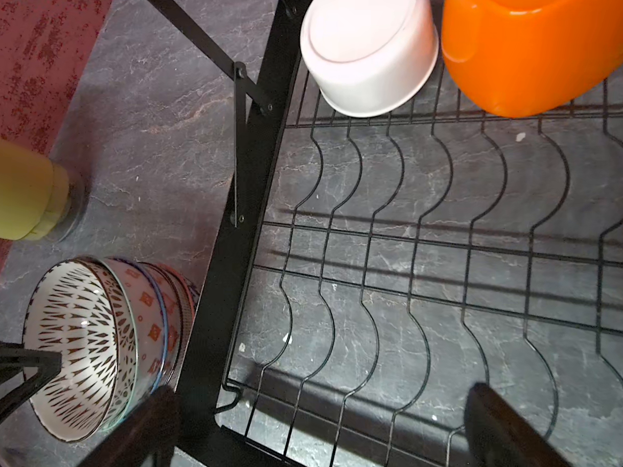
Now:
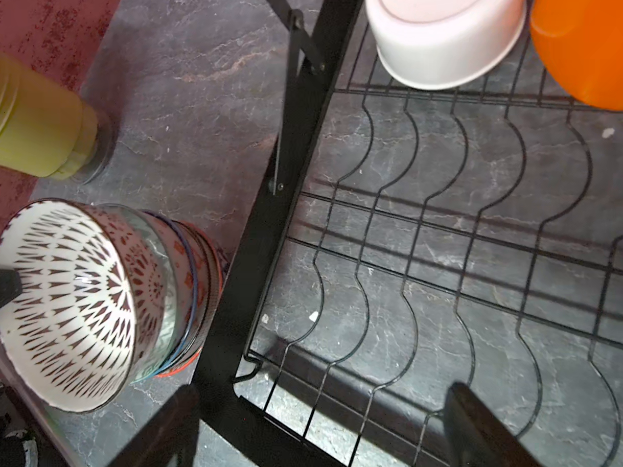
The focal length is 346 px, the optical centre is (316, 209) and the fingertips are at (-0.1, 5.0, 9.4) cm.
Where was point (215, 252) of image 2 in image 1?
[188, 288]
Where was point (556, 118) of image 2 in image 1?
[477, 129]
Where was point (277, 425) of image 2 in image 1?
[259, 448]
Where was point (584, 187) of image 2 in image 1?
[503, 186]
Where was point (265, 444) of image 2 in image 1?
out of view
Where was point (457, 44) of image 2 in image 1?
[382, 75]
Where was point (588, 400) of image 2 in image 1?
[534, 376]
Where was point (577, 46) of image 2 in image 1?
[478, 68]
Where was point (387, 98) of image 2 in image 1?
[333, 128]
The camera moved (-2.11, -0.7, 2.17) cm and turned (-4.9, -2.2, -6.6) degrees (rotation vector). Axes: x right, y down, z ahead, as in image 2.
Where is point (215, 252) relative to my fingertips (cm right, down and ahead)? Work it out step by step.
Same point in image 1: (188, 288)
Lens distortion: small
With the camera's turn undone = (188, 288) rotated by (4.9, 2.2, 6.6) degrees = (198, 243)
Shift in x = 198 - 215 = -17 px
Pixels from centre = 198 - 316 = -118 px
Depth = (focal length * move right - pixels from centre * move ahead) / shift = (346 * (-2.11) - (-118) * 2.17) / (-17) = (-730.06 - (-256.06)) / (-17) = -474 / (-17) = 27.9 cm
Right of the camera ≈ -8.1 cm
Down from the camera ≈ 3.2 cm
From the fingertips = (right, down, depth) - fingertips = (-8.1, 3.2, 27.9) - (-0.1, 5.0, 9.4) = (-8.0, -1.8, 18.5) cm
Between the fingers? no
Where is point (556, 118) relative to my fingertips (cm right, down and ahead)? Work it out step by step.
Same point in image 1: (477, 129)
Lens distortion: small
With the camera's turn undone = (477, 129) rotated by (4.9, 2.2, 6.6) degrees = (507, 116)
Shift in x = 507 - 556 = -49 px
Pixels from centre = 507 - 316 = 191 px
Depth = (focal length * move right - pixels from centre * move ahead) / shift = (346 * (-2.11) - 191 * 2.17) / (-49) = (-730.06 - 414.47) / (-49) = -1144.53 / (-49) = 23.4 cm
Right of the camera ≈ 16.3 cm
Down from the camera ≈ -5.8 cm
From the fingertips = (right, down, depth) - fingertips = (16.3, -5.8, 23.4) - (-0.1, 5.0, 9.4) = (16.4, -10.8, 14.0) cm
Between the fingers? no
